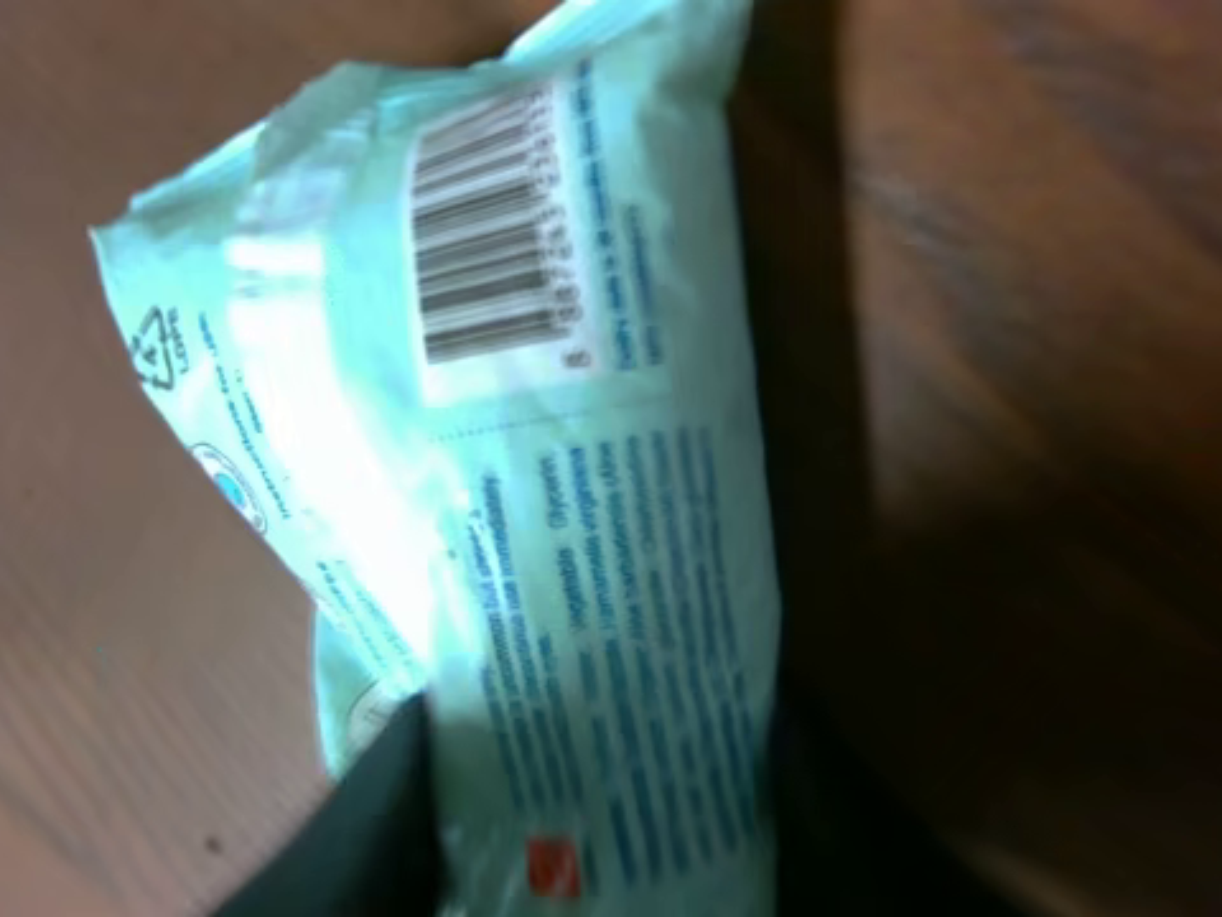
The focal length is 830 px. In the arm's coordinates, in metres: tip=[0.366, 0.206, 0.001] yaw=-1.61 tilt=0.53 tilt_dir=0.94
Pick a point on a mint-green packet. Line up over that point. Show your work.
Mint-green packet: at (423, 284)
Spot straight below the gripper: (626, 713)
Error right in the image ~ -0.005 m
Error up in the image ~ 0.053 m
Image right, in the arm's axes = (cos(yaw), sin(yaw)) = (cos(-1.61), sin(-1.61)) = (-0.039, -0.999)
Image up, in the arm's axes = (-sin(yaw), cos(yaw)) = (0.999, -0.039)
Move = error right * image right + error up * image up = -0.005 * (-0.039, -0.999) + 0.053 * (0.999, -0.039) = (0.053, 0.003) m
Target = tip + move = (0.366, 0.206) + (0.053, 0.003) = (0.419, 0.209) m
Length of the move = sqrt(0.053**2 + 0.003**2) = 0.053 m
Lined up to begin with (within 0.02 m)? 0.053 >= 0.02, so no
